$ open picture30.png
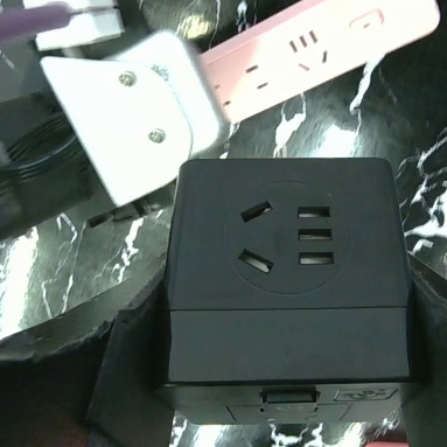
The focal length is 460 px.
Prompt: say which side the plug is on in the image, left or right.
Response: Right.

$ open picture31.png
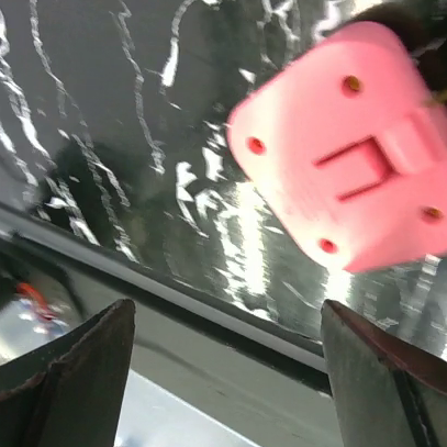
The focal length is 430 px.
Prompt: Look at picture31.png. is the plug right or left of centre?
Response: Right.

